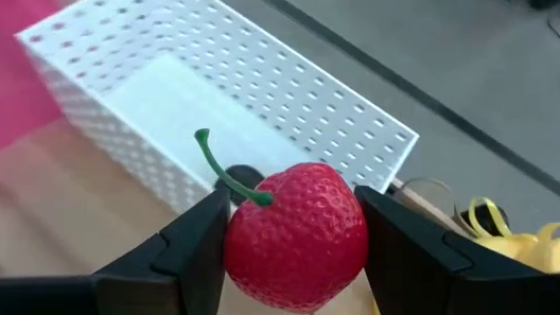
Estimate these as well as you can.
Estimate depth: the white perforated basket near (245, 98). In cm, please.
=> Seen from the camera, the white perforated basket near (245, 98) lies at a depth of 37.6 centimeters.
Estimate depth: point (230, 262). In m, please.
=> The camera is separated from point (230, 262) by 0.089 meters.
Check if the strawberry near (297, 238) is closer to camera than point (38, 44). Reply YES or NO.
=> YES
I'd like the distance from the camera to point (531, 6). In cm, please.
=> Looking through the camera, point (531, 6) is about 222.4 centimeters away.
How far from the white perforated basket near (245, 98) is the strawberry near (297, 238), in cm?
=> Straight-line distance, the strawberry near (297, 238) to the white perforated basket near (245, 98): 30.6 centimeters.
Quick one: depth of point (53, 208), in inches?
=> The z-distance from the camera to point (53, 208) is 12.1 inches.
